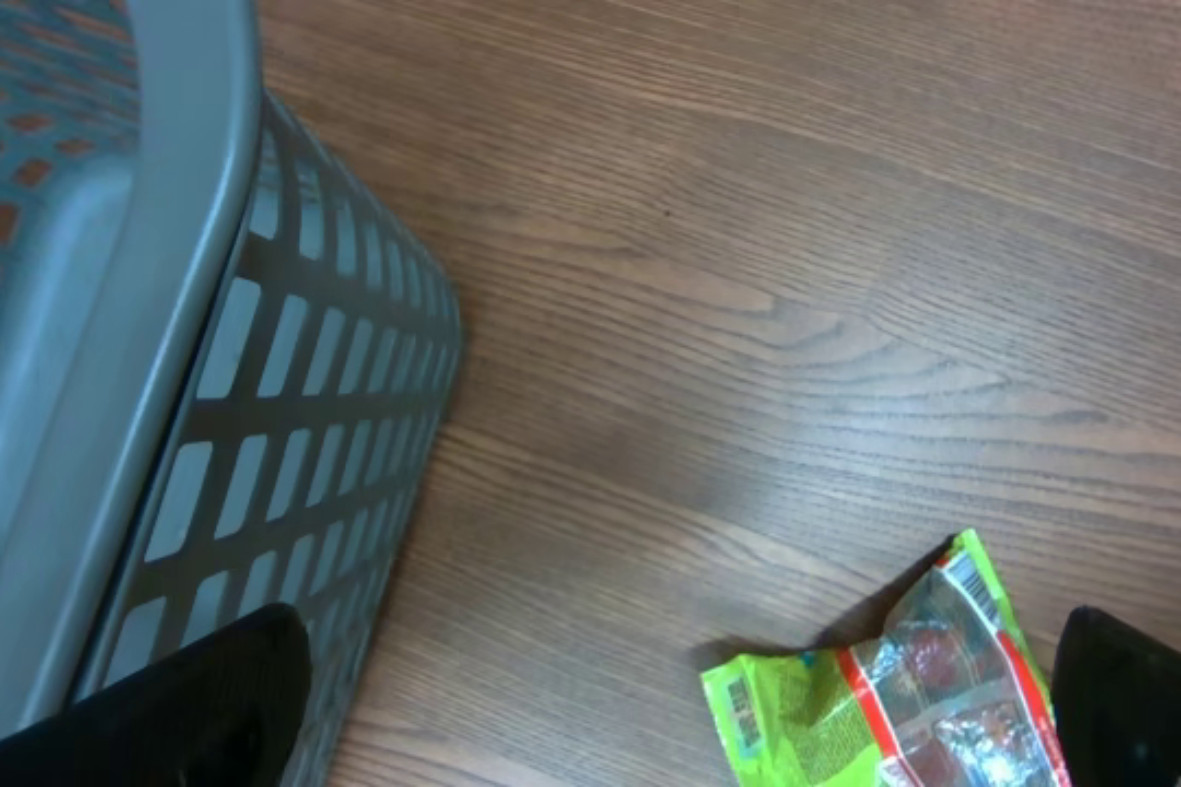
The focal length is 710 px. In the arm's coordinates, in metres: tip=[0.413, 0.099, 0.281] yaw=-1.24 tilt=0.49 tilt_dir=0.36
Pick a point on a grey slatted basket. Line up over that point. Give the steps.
Grey slatted basket: pixel (254, 414)
Spot straight below the gripper: (680, 479)
Error right in the picture: about -0.101 m
Error up in the picture: about 0.032 m
Picture right, in the arm's axes = (cos(yaw), sin(yaw)) = (cos(-1.24), sin(-1.24)) = (0.325, -0.946)
Picture up, in the arm's axes = (-sin(yaw), cos(yaw)) = (0.946, 0.325)
Move = error right * picture right + error up * picture up = -0.101 * (0.325, -0.946) + 0.032 * (0.946, 0.325) = (-0.003, 0.106) m
Goal = tip + move = (0.413, 0.099) + (-0.003, 0.106) = (0.410, 0.205) m
Length of the move = sqrt((-0.003)^2 + 0.106^2) = 0.106 m
Lined up to begin with (within 0.02 m)? 0.106 >= 0.02, so no
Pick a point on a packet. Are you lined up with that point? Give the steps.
Packet: pixel (915, 709)
Spot straight below the gripper: (680, 479)
Error right in the picture: about 0.113 m
Error up in the picture: about -0.105 m
Picture right, in the arm's axes = (cos(yaw), sin(yaw)) = (cos(-1.24), sin(-1.24)) = (0.325, -0.946)
Picture up, in the arm's axes = (-sin(yaw), cos(yaw)) = (0.946, 0.325)
Move = error right * picture right + error up * picture up = 0.113 * (0.325, -0.946) + (-0.105) * (0.946, 0.325) = (-0.063, -0.141) m
Goal = tip + move = (0.413, 0.099) + (-0.063, -0.141) = (0.350, -0.042) m
Length of the move = sqrt((-0.063)^2 + (-0.141)^2) = 0.154 m
Lined up (within 0.02 m)? 0.154 >= 0.02, so no
